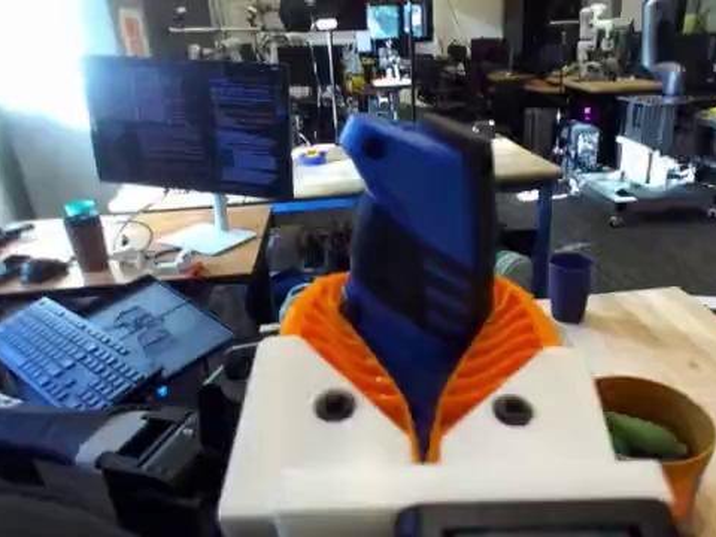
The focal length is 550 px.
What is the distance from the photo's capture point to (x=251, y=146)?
166.0cm

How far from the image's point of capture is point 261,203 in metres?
2.233

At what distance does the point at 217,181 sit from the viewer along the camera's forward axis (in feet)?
5.711

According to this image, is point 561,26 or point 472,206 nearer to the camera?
point 472,206

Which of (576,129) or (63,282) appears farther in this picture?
(576,129)

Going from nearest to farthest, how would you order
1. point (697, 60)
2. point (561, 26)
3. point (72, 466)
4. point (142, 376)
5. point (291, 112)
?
point (72, 466) → point (142, 376) → point (291, 112) → point (697, 60) → point (561, 26)

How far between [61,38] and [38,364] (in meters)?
2.997

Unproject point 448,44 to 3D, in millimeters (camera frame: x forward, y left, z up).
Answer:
(5873, -989, 2463)

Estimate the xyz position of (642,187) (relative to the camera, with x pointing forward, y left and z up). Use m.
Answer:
(4.023, -2.189, 0.628)

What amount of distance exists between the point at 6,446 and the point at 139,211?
1.830m

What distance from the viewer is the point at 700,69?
168.41 inches

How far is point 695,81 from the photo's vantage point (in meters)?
4.312

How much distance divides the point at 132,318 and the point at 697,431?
0.954 metres

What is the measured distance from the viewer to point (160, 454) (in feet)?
1.334

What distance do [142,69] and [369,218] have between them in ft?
5.642

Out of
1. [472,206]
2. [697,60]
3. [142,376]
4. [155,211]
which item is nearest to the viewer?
[472,206]

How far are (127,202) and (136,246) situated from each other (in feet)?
2.020

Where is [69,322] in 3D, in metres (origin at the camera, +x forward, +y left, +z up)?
(1.070, 0.535, -0.101)

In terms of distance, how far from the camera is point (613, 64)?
4814 millimetres

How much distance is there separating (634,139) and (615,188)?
0.559 m

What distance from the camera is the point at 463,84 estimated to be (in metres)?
5.587

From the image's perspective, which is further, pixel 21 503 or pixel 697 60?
pixel 697 60

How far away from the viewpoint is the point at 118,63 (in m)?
1.674
